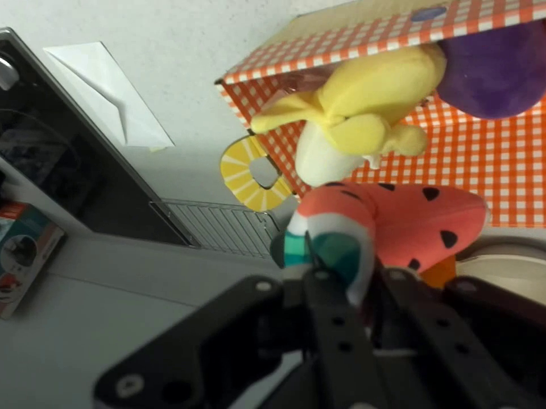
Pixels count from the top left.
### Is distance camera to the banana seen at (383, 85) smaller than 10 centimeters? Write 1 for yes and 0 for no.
0

